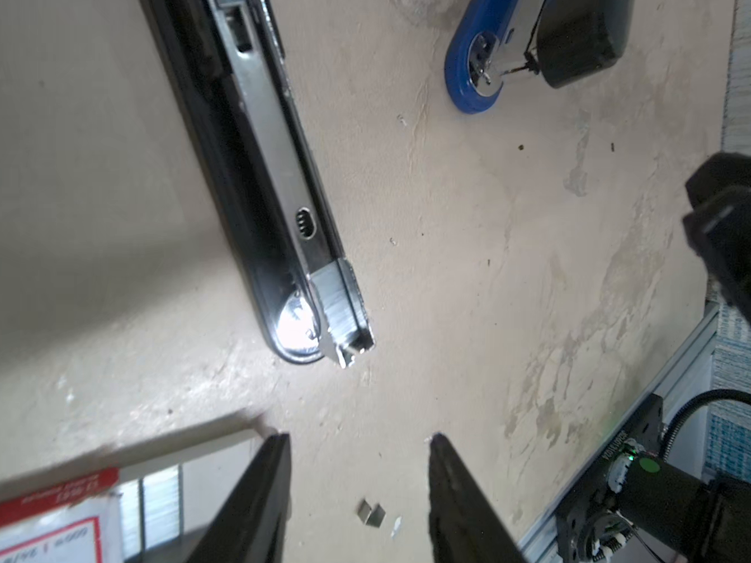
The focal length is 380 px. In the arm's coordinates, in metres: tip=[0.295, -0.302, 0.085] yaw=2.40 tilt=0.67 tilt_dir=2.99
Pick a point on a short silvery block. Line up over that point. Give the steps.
Short silvery block: pixel (366, 513)
Going straight down, the gripper lands at: (257, 359)
Gap right in the image ≈ 0.057 m
Gap up in the image ≈ -0.093 m
Image right, in the arm's axes = (cos(yaw), sin(yaw)) = (cos(2.40), sin(2.40)) = (-0.737, 0.675)
Image up, in the arm's axes = (-sin(yaw), cos(yaw)) = (-0.675, -0.737)
Move = gap right × image right + gap up × image up = 0.057 × (-0.737, 0.675) + (-0.093) × (-0.675, -0.737) = (0.021, 0.107) m
New position = tip + move = (0.295, -0.302) + (0.021, 0.107) = (0.316, -0.195) m
Length of the move = √(0.021² + 0.107²) = 0.109 m
Already lined up (within 0.02 m)? 0.109 ≥ 0.02, so no
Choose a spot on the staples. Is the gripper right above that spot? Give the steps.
Staples: pixel (157, 504)
Going straight down, the gripper lands at: (257, 359)
Gap right in the image ≈ -0.039 m
Gap up in the image ≈ -0.039 m
Image right, in the arm's axes = (cos(yaw), sin(yaw)) = (cos(2.40), sin(2.40)) = (-0.737, 0.675)
Image up, in the arm's axes = (-sin(yaw), cos(yaw)) = (-0.675, -0.737)
Move = gap right × image right + gap up × image up = -0.039 × (-0.737, 0.675) + (-0.039) × (-0.675, -0.737) = (0.055, 0.002) m
New position = tip + move = (0.295, -0.302) + (0.055, 0.002) = (0.350, -0.300) m
Length of the move = √(0.055² + 0.002²) = 0.055 m
Lined up (within 0.02 m)? 0.055 ≥ 0.02, so no
